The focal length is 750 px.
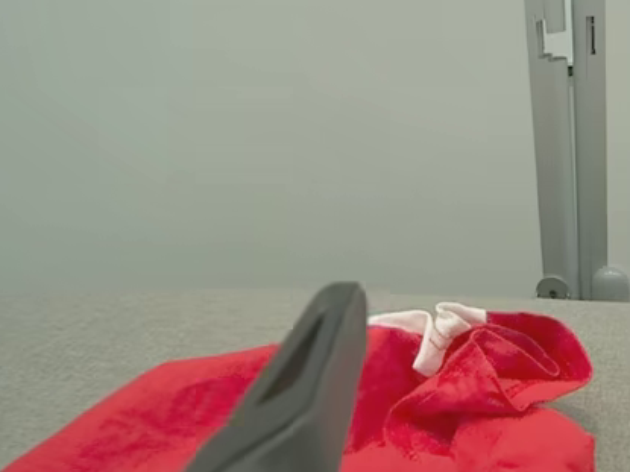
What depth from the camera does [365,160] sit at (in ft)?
2.659

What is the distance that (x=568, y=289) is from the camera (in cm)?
76.7

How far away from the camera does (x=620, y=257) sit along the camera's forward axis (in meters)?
0.739

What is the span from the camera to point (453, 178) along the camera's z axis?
773mm

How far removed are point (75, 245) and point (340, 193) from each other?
1.269 feet

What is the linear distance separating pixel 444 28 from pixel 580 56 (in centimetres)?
13.5

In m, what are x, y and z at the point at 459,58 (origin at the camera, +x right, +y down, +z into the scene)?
(0.141, -0.174, 0.723)

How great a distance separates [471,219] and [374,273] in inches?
5.42

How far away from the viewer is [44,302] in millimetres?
602

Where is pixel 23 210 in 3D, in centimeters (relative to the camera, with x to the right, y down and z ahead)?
(-36.0, -3.2, 105.5)

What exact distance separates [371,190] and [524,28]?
0.794ft

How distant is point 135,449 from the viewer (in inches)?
13.11

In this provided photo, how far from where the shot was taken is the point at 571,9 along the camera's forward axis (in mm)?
667

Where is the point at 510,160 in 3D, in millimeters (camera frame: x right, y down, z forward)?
(197, -76, 737)

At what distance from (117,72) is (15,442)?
1.885ft

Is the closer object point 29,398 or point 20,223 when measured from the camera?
point 29,398

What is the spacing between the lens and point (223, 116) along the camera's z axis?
868mm

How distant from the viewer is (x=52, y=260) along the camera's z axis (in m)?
1.070

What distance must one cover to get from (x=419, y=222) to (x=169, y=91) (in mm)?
315
